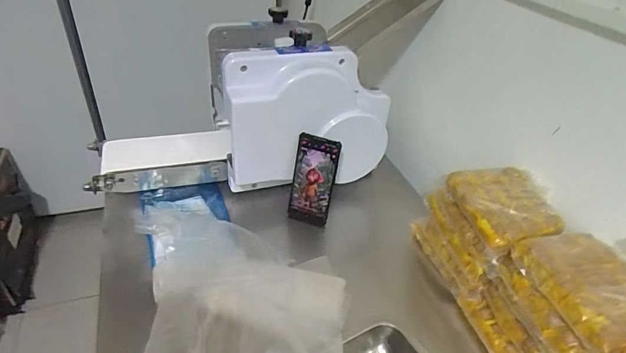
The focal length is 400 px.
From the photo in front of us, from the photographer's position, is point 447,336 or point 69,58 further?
point 69,58

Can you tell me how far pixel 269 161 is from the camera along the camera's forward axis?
83.8 cm

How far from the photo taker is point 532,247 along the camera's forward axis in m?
0.518

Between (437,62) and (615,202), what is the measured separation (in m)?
0.441

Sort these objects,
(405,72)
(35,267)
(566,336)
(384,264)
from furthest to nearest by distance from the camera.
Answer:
(35,267), (405,72), (384,264), (566,336)

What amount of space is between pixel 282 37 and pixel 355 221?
0.391 meters

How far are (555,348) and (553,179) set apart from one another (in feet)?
0.808

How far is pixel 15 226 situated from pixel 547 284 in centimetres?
166.6

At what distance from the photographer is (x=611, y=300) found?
44.9cm

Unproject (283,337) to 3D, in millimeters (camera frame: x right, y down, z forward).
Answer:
(-38, 210, 529)

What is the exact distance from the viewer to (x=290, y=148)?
2.673ft

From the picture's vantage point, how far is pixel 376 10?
31.40 inches

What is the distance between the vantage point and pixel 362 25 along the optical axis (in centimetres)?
80.6

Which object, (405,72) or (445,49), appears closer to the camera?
(445,49)

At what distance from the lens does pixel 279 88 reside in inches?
25.47

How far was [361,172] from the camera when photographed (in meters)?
0.791

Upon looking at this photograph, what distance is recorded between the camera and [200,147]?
0.788m

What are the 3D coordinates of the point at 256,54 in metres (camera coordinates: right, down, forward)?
(-0.092, -0.197, 0.654)

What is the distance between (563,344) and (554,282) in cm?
6.7

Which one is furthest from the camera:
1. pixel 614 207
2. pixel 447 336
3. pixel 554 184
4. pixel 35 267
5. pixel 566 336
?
pixel 35 267

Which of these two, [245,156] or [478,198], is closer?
[478,198]

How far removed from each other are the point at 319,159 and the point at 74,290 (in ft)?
4.188

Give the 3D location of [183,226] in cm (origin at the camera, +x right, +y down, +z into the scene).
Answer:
(-21.4, 8.3, 66.6)
